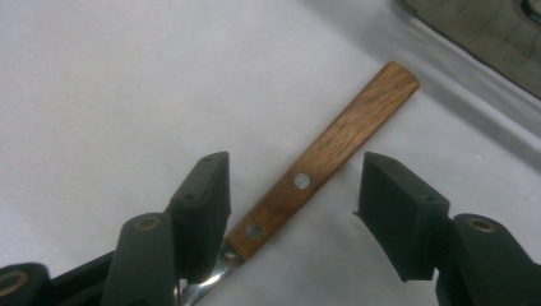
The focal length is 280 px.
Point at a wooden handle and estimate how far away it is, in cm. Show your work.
Location: (332, 153)
Edge pixels: (237, 250), (408, 70)
Apparent size = √((408 - 237)² + (250 - 70)²) = 248 px
Real size ≈ 9.8 cm
Depth = focal length × real size / apparent size = 280 × 9.8 / 248 = 11.1 cm
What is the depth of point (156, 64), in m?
0.128
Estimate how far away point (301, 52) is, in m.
0.123
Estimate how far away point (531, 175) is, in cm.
11.2
